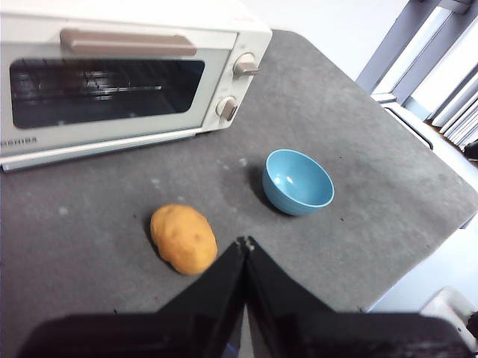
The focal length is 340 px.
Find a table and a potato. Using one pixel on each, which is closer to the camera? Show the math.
Table: pixel (358, 171), depth ≈ 72.3 cm
Potato: pixel (184, 238), depth ≈ 38.7 cm
Compare the depths: 38.7 < 72.3
Answer: potato
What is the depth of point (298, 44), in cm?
113.0
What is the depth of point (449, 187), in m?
0.831
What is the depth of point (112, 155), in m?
0.491
